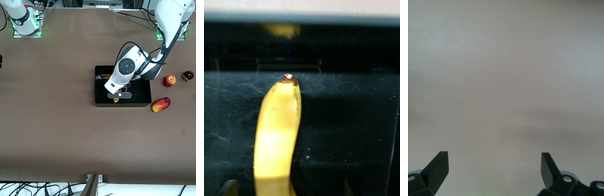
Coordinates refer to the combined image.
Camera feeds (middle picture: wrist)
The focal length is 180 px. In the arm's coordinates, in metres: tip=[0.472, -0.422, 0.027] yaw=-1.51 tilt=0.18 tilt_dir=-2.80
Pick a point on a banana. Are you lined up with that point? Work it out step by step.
Banana: pixel (276, 155)
Going straight down, the gripper lands at: (291, 181)
Gap right in the image ≈ -0.012 m
Gap up in the image ≈ 0.029 m
Image right, in the arm's axes = (cos(yaw), sin(yaw)) = (cos(-1.51), sin(-1.51)) = (0.061, -0.998)
Image up, in the arm's axes = (-sin(yaw), cos(yaw)) = (0.998, 0.061)
Move = gap right * image right + gap up * image up = -0.012 * (0.061, -0.998) + 0.029 * (0.998, 0.061) = (0.028, 0.014) m
Goal = tip + move = (0.472, -0.422) + (0.028, 0.014) = (0.500, -0.408) m
Length of the move = sqrt(0.028^2 + 0.014^2) = 0.031 m
Lined up (within 0.02 m)? 0.031 >= 0.02, so no
